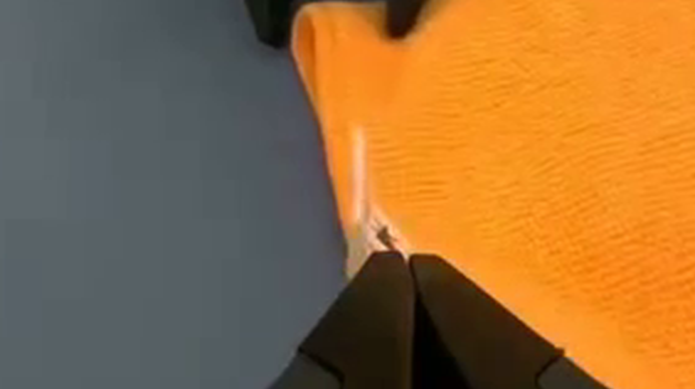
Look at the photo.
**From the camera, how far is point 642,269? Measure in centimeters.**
About 15.2 centimeters

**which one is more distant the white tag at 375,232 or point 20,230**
Point 20,230

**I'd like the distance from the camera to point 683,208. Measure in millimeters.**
About 156 millimeters

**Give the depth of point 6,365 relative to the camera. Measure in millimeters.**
About 184 millimeters

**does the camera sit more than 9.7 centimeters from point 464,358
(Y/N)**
N

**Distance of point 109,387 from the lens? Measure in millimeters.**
About 174 millimeters

